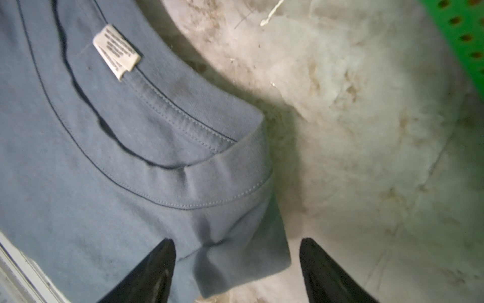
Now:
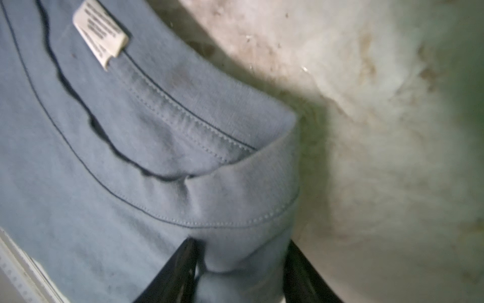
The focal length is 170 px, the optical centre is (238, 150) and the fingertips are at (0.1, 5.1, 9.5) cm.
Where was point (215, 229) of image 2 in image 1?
[207, 208]
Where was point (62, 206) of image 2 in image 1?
[63, 200]
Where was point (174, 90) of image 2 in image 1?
[176, 98]
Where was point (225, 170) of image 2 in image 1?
[216, 157]
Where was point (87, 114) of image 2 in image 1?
[96, 115]
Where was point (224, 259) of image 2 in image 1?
[215, 229]
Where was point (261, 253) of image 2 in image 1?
[244, 220]
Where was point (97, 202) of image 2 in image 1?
[100, 194]
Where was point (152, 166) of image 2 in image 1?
[155, 158]
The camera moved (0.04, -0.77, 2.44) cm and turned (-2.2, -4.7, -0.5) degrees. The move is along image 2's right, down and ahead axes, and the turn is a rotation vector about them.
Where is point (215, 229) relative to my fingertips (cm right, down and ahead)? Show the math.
In image 1: (207, 208)
Lens distortion: small
Without the rotation = (207, 208) rotated by (2.2, 4.7, 0.5) degrees = (221, 200)
Parallax in y = 200 - 229 = -29 px
Pixels from centre = 200 - 150 = 50 px
Depth = (focal length · move down - pixels from centre · move ahead) / parallax = (170 · (-0.77) - 50 · 2.44) / (-29) = (-130.9 - 122) / (-29) = -252.9 / (-29) = 8.7 cm
Right of the camera ≈ -1.2 cm
Down from the camera ≈ 3.8 cm
Offset = (right, down, depth) - fingertips = (-1.2, 3.8, 8.7) - (0.1, 5.1, 9.5) = (-1.3, -1.3, -0.8) cm
If I closed now, would that point be between the fingertips? maybe
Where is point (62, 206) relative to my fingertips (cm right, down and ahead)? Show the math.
In image 1: (63, 200)
Lens distortion: small
Without the rotation = (63, 200) rotated by (2.2, 4.7, 0.5) degrees = (91, 188)
Parallax in x = 91 - 62 = 29 px
Pixels from centre = 91 - 238 = -147 px
Depth = (focal length · move right - pixels from centre · move ahead) / parallax = (170 · 0.04 - (-147) · 2.44) / 29 = (6.8 - (-358.68)) / 29 = 365.48 / 29 = 12.6 cm
Right of the camera ≈ -13.1 cm
Down from the camera ≈ 3.9 cm
Offset = (right, down, depth) - fingertips = (-13.1, 3.9, 12.6) - (0.1, 5.1, 9.5) = (-13.2, -1.2, 3.1) cm
If I closed now, would that point be between the fingertips? no
